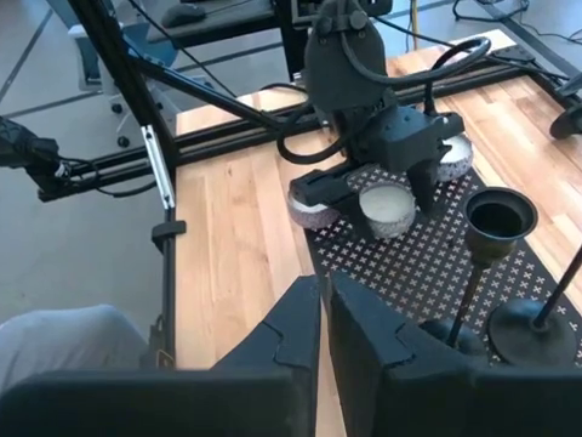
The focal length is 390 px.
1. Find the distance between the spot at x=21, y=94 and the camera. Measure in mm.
3048
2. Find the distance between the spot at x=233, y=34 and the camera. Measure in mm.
1063
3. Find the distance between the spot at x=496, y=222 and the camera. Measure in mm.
199
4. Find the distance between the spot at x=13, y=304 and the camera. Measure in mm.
1706
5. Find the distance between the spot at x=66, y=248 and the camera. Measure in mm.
1861
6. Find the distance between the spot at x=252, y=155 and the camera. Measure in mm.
771
